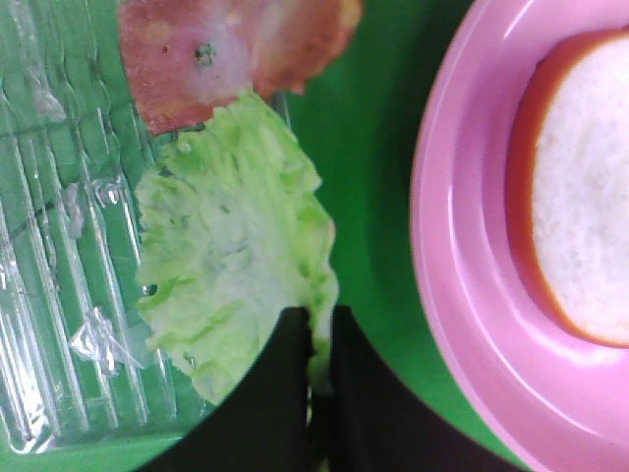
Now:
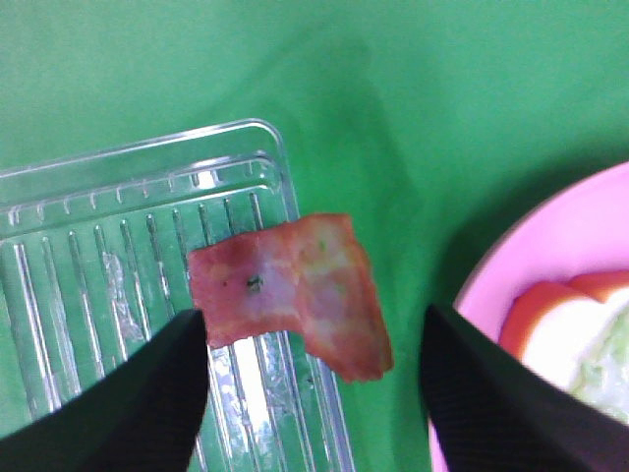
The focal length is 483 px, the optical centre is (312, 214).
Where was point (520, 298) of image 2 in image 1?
[544, 61]
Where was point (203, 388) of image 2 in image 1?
on the gripper
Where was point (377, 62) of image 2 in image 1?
out of view
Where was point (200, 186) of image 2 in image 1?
out of view
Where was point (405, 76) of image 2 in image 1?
out of view
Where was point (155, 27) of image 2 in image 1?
out of view
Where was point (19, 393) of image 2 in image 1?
out of view
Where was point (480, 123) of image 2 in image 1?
out of view
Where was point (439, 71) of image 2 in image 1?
out of view
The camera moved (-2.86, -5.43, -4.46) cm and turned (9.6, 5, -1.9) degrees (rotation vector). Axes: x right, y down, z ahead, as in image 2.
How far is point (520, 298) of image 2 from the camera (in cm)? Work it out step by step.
In image 1: (544, 61)
Lens distortion: small
Corrected for the turn = (544, 61) rotated by (-9.6, -5, 1.9) degrees = (490, 157)
Shift in y = 157 - 298 = -141 px
Pixels from centre = 157 - 214 = -57 px
Depth = (focal length · move down - pixels from centre · move ahead) / shift = (483 · (-5.43) - (-57) · (-4.46)) / (-141) = (-2622.69 - 254.22) / (-141) = -2876.91 / (-141) = 20.4 cm
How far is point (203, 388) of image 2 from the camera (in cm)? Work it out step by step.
In image 1: it moves with the camera, so can't triangulate
Depth by eye ≈ 11.4 cm
